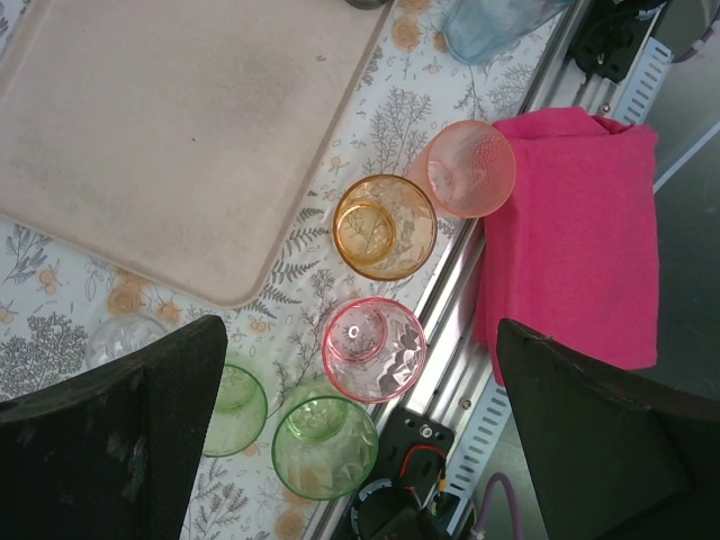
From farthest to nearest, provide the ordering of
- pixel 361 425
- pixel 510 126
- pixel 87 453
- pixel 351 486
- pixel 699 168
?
pixel 699 168
pixel 510 126
pixel 361 425
pixel 351 486
pixel 87 453

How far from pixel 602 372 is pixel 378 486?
0.39 meters

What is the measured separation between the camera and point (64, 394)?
0.08 metres

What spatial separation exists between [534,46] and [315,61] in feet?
0.76

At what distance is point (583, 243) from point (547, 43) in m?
0.22

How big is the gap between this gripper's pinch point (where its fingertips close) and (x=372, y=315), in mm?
285

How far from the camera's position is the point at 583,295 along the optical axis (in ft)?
1.39

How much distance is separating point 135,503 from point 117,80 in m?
0.40

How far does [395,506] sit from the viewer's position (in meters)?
0.40

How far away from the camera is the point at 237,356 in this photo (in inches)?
16.33

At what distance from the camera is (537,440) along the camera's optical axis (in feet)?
0.37

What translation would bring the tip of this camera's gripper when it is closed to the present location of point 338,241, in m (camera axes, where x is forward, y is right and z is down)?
(0.188, -0.015, -0.041)

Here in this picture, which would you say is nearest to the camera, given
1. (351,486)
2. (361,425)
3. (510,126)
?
(351,486)

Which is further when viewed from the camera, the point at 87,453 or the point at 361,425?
the point at 361,425

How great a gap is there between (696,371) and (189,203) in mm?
588

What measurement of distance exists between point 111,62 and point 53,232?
6.17 inches

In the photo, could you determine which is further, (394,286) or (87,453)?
(394,286)

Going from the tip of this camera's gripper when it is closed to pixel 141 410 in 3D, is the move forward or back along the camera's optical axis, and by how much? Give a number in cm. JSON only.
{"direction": "back", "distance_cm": 5.7}

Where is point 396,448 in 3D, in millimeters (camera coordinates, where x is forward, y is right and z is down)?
(438, 41, 177)

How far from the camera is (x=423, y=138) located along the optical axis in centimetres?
43.9

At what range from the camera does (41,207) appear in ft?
1.23

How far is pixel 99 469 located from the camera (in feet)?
0.26

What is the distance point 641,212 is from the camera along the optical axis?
1.427 ft

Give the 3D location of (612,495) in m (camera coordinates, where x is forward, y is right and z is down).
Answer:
(0.080, 0.047, 0.041)

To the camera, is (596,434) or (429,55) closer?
(596,434)

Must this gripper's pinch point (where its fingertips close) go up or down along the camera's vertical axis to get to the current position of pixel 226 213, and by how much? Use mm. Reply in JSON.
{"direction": "up", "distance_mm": 72}

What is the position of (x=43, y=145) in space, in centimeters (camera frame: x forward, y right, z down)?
(37.4, -26.8, -10.8)
